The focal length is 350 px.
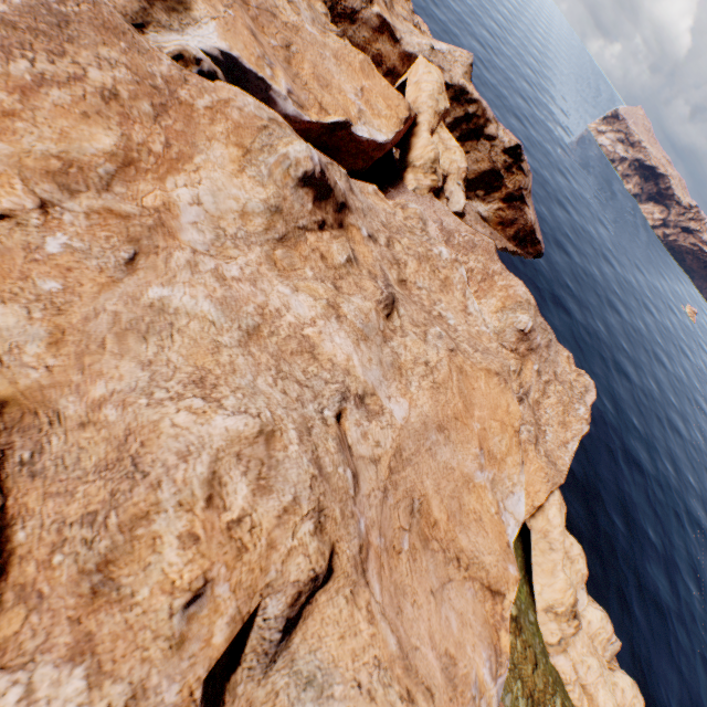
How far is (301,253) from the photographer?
65.3 ft

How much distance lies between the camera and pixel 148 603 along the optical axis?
9.31 meters

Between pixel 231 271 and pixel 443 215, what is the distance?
28.2 m

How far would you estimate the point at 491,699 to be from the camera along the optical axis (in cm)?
1471

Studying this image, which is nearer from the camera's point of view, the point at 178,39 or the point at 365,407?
the point at 365,407

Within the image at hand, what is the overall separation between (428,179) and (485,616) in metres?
39.1

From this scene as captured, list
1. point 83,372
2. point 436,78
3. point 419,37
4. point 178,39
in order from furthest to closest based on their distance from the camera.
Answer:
point 419,37 > point 436,78 > point 178,39 > point 83,372

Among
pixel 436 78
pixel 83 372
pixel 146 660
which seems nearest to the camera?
pixel 146 660

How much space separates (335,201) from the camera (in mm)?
21812

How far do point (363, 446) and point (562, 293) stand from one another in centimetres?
6655

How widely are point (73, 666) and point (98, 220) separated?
14384 mm

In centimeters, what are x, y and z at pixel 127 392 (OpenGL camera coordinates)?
(-742, -129, -1162)

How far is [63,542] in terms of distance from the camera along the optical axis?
30.6 feet

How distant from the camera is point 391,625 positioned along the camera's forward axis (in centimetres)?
1310

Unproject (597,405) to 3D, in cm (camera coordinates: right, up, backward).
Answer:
(3962, -854, -5750)

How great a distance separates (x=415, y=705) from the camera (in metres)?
12.1

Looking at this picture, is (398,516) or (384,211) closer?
(398,516)

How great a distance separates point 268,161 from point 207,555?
1850cm

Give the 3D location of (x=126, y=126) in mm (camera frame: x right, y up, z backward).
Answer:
(-10119, 10119, -15758)

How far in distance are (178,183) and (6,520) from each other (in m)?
14.6

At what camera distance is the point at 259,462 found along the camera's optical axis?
1184 centimetres

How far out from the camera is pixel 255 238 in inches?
726
